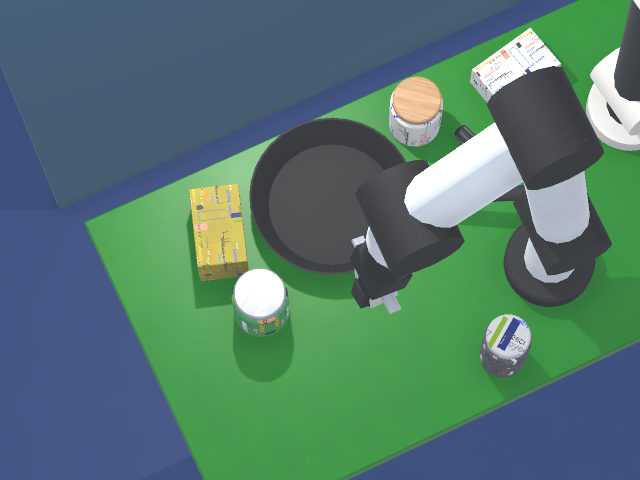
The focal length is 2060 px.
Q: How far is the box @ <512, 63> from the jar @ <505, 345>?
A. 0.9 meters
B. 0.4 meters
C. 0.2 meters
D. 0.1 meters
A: B. 0.4 meters
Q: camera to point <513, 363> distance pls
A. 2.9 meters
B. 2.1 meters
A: A. 2.9 meters
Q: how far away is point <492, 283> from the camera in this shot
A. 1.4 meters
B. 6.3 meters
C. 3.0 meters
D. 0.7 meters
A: C. 3.0 meters
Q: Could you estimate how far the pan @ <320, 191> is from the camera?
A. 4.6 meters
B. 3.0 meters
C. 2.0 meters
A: B. 3.0 meters
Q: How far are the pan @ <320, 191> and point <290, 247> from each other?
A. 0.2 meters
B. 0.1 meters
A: B. 0.1 meters
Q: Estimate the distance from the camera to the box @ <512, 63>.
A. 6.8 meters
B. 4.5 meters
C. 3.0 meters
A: C. 3.0 meters
